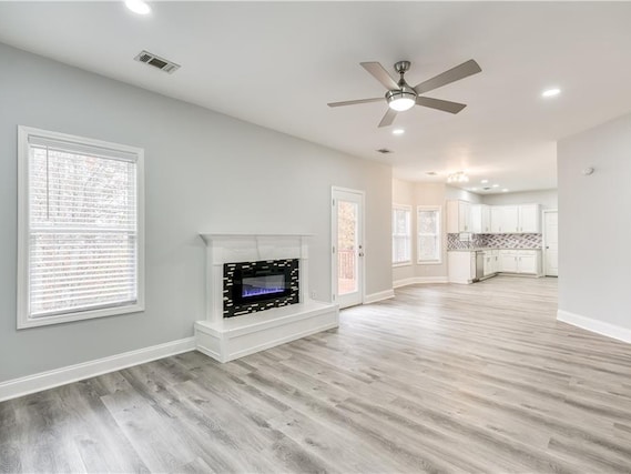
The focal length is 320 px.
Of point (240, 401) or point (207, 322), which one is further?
point (207, 322)

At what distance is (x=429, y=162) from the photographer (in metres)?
6.52

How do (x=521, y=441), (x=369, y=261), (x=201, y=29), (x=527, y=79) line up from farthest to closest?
1. (x=369, y=261)
2. (x=527, y=79)
3. (x=201, y=29)
4. (x=521, y=441)

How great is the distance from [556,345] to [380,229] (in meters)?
3.56

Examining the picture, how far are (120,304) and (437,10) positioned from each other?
3.73 m

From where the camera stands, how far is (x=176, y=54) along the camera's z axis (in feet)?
9.20

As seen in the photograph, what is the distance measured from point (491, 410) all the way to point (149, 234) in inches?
139

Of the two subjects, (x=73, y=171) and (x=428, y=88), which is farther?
(x=73, y=171)

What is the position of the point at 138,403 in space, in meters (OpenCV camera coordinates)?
(-1.39, 1.31, 2.59)

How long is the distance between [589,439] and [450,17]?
2962mm

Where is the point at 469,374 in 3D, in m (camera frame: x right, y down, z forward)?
(1.46, 1.30, 2.98)

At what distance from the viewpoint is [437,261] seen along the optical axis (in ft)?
30.1

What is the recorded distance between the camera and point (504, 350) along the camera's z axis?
3.62 m

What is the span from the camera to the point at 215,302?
3.86 metres

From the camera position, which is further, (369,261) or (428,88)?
(369,261)

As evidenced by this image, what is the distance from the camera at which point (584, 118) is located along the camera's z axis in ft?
13.2

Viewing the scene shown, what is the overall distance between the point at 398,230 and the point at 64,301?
7341 millimetres

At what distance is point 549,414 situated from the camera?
228 cm

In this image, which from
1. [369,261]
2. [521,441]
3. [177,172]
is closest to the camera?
[521,441]

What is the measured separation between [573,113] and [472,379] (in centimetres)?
349

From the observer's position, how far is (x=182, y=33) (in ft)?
8.25

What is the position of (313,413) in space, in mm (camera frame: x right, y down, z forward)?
(-11, 1311, 2391)

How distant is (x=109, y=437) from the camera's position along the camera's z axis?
2160mm
